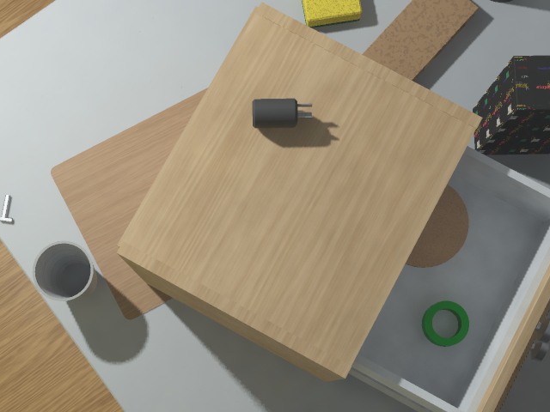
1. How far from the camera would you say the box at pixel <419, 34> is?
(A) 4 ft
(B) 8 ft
A
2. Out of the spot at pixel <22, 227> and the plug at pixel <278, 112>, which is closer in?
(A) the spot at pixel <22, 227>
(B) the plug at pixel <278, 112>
B
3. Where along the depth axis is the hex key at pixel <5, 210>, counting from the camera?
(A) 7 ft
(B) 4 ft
B
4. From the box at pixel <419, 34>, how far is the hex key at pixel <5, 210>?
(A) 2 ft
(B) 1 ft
A
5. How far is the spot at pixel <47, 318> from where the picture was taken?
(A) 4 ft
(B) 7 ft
B
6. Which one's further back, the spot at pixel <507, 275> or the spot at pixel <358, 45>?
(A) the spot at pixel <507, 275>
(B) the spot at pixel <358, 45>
B
